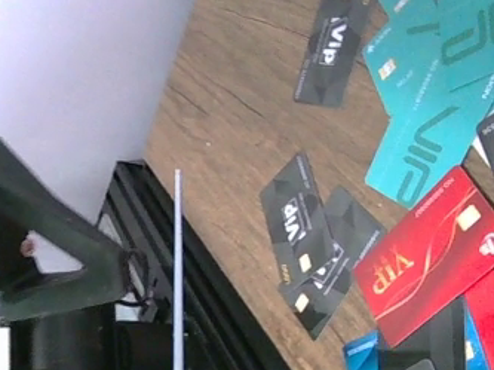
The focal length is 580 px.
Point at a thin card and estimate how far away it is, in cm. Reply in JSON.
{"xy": [448, 242], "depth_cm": 28.4}
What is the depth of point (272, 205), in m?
0.420
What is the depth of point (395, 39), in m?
0.328
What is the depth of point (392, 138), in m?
0.324
